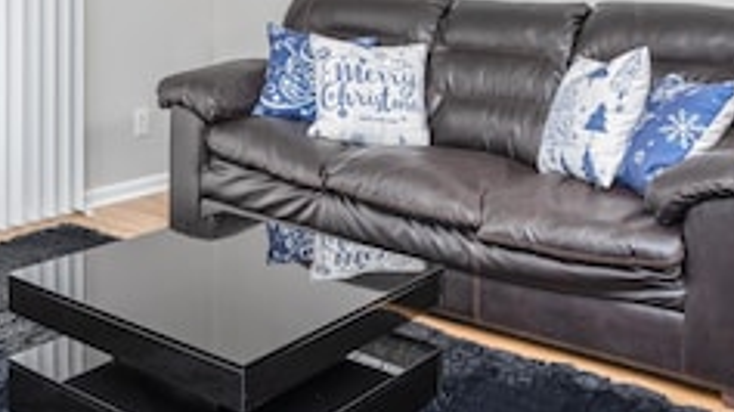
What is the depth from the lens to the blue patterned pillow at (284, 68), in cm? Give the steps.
Opposite edges: (298, 29), (282, 120)
Physical span parallel to the image plane: about 35.6 cm
Span in the image = sqrt((298 - 282)^2 + (120 - 29)^2) = 92 px
Focal length: about 1040 px
Depth = focal length * physical span / span in the image = 1040 * 35.6 / 92 = 402.4 cm
